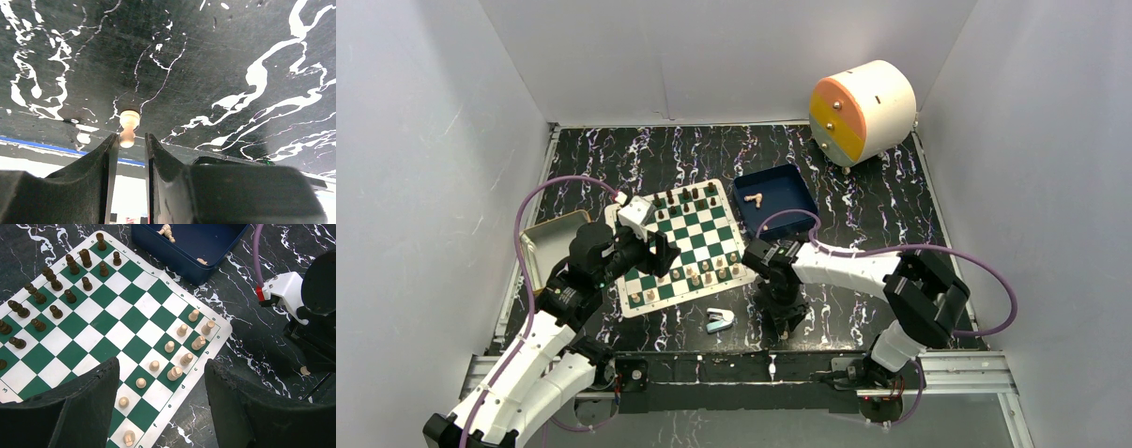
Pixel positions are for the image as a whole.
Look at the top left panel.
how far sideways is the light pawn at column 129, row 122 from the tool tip 0.1 cm to the left
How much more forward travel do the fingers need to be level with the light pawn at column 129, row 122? roughly 1.5 cm
